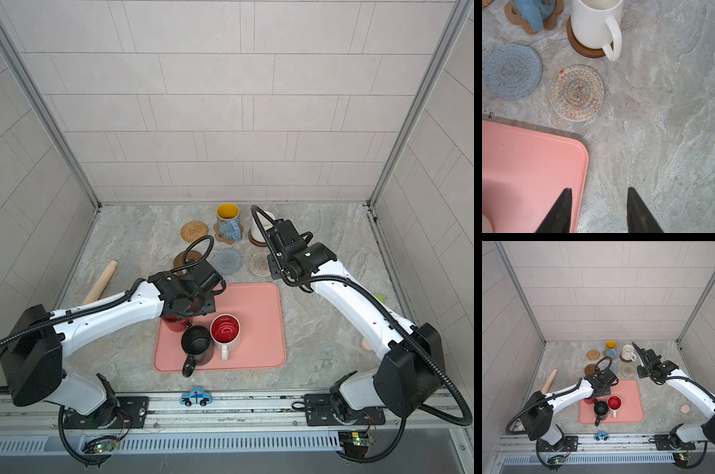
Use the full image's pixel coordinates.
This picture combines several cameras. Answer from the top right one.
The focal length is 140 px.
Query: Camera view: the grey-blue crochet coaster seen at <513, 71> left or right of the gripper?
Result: Left
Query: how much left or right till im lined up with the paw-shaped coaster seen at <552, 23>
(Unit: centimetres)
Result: 8.6cm left
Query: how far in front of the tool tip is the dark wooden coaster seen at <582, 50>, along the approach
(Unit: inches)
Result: 10.0in
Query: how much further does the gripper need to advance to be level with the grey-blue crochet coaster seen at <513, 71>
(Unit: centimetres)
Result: 22.3cm
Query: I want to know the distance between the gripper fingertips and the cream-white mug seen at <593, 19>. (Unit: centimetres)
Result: 22.8cm
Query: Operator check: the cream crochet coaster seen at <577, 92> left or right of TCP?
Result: Left
